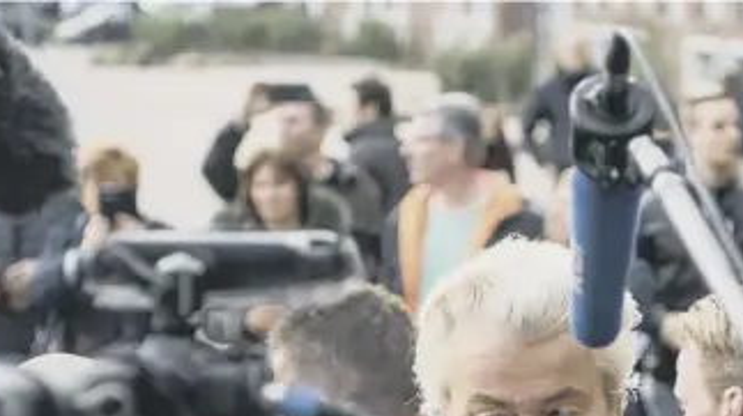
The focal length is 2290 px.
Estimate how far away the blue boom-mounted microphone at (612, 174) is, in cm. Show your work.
Opposite edges: (614, 35), (612, 341)
Physical span across the line of sight ≈ 23.2 cm
Apparent span = √((614 − 612)² + (341 − 35)²) = 306 px
Distance from the camera = focal length × physical span / apparent span = 2290 × 23.2 / 306 = 173.6 cm
